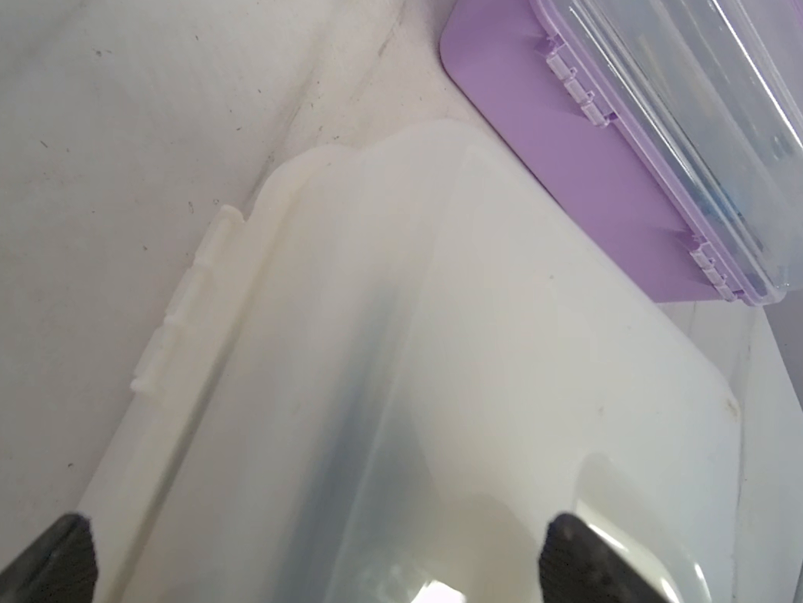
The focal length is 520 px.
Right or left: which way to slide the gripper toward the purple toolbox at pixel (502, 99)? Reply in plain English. In the photo, the purple toolbox at pixel (502, 99) is found to the right of the gripper.
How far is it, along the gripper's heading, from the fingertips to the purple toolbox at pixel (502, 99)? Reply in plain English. The gripper's remaining advance to be level with the purple toolbox at pixel (502, 99) is 23.8cm.
